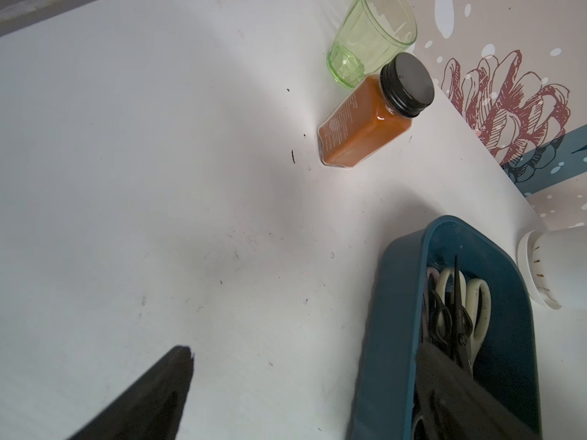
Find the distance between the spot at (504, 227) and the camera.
Somewhere near 39.0 cm.
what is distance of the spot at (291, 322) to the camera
20.5 cm.
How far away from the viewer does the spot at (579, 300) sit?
The camera is 32.7 cm from the spot at (579, 300).
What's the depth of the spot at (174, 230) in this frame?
Maybe 18.5 cm.
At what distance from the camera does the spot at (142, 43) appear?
The spot at (142, 43) sits about 20.7 cm away.
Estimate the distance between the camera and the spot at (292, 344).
Depth: 20.1 cm.
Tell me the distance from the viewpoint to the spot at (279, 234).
About 21.8 cm from the camera.
